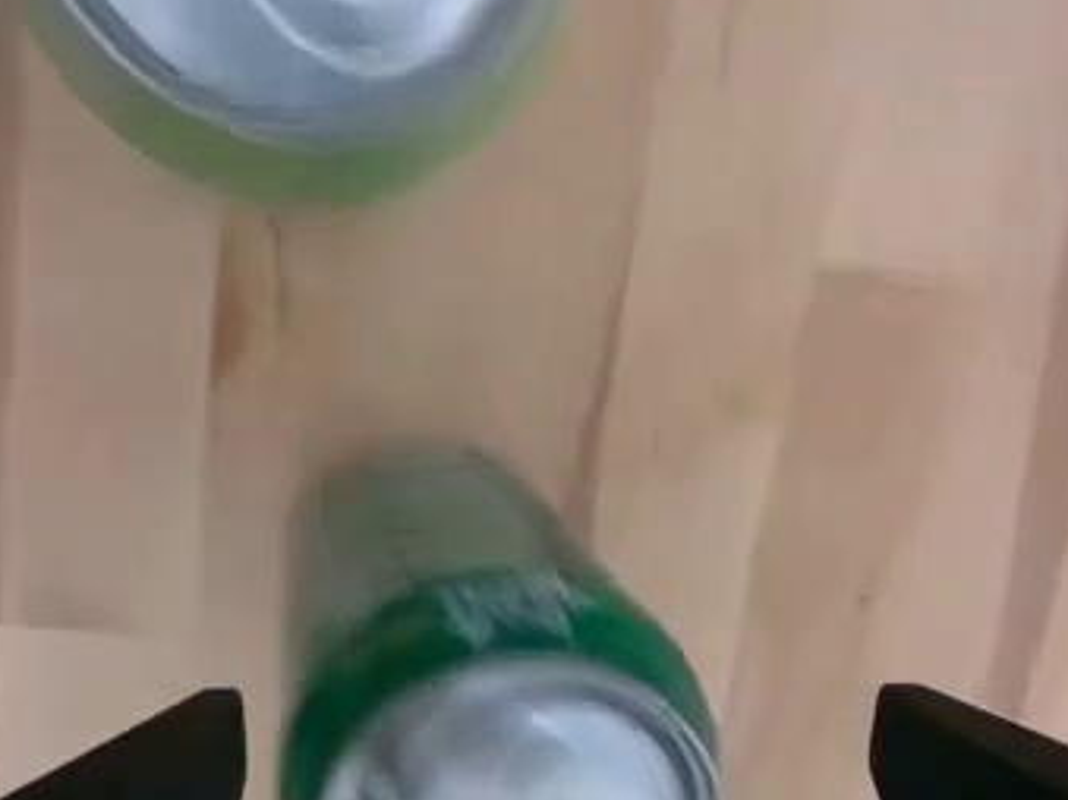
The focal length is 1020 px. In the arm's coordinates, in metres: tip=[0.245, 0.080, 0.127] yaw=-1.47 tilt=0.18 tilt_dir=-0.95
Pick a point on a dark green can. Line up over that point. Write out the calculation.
Dark green can: at (499, 760)
Where the gripper would land: (542, 672)
Error right in the picture ≈ -0.005 m
Error up in the picture ≈ -0.012 m
Picture right, in the arm's axes = (cos(yaw), sin(yaw)) = (cos(-1.47), sin(-1.47)) = (0.101, -0.995)
Picture up, in the arm's axes = (-sin(yaw), cos(yaw)) = (0.995, 0.101)
Move = error right × picture right + error up × picture up = -0.005 × (0.101, -0.995) + (-0.012) × (0.995, 0.101) = (-0.012, 0.004) m
Goal = tip + move = (0.245, 0.080) + (-0.012, 0.004) = (0.233, 0.084) m
Length of the move = √((-0.012)² + 0.004²) = 0.013 m
Lined up before the move (within 0.02 m)? 0.013 < 0.02, so yes
